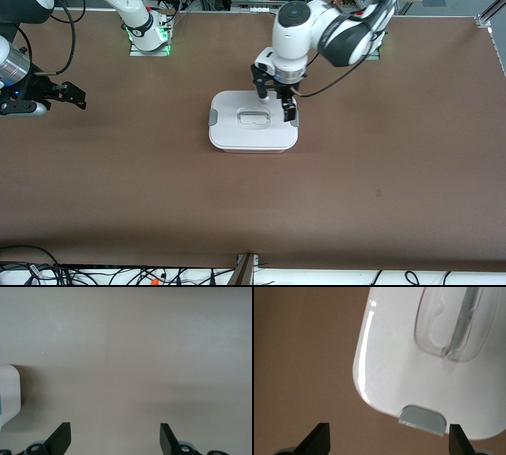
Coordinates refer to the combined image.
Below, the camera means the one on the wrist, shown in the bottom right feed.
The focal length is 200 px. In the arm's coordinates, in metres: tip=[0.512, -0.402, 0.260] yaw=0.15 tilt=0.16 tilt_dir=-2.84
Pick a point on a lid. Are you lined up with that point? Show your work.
Lid: at (390, 354)
Where the gripper would land: (409, 386)
Gap right in the image ≈ -0.025 m
Gap up in the image ≈ 0.044 m
Image right, in the arm's axes = (cos(yaw), sin(yaw)) = (cos(0.15), sin(0.15)) = (0.989, 0.149)
Image up, in the arm's axes = (-sin(yaw), cos(yaw)) = (-0.149, 0.989)
Move = gap right * image right + gap up * image up = -0.025 * (0.989, 0.149) + 0.044 * (-0.149, 0.989) = (-0.031, 0.040) m
Goal = tip + move = (0.512, -0.402) + (-0.031, 0.040) = (0.481, -0.362) m
Length of the move = sqrt((-0.031)^2 + 0.040^2) = 0.051 m
Lined up (within 0.02 m)? 0.051 >= 0.02, so no
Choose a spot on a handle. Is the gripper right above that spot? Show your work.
Handle: at (464, 313)
Where the gripper would land: (409, 386)
Gap right in the image ≈ 0.074 m
Gap up in the image ≈ 0.098 m
Image right, in the arm's axes = (cos(yaw), sin(yaw)) = (cos(0.15), sin(0.15)) = (0.989, 0.149)
Image up, in the arm's axes = (-sin(yaw), cos(yaw)) = (-0.149, 0.989)
Move = gap right * image right + gap up * image up = 0.074 * (0.989, 0.149) + 0.098 * (-0.149, 0.989) = (0.059, 0.108) m
Goal = tip + move = (0.512, -0.402) + (0.059, 0.108) = (0.571, -0.294) m
Length of the move = sqrt(0.059^2 + 0.108^2) = 0.123 m
Lined up (within 0.02 m)? 0.123 >= 0.02, so no
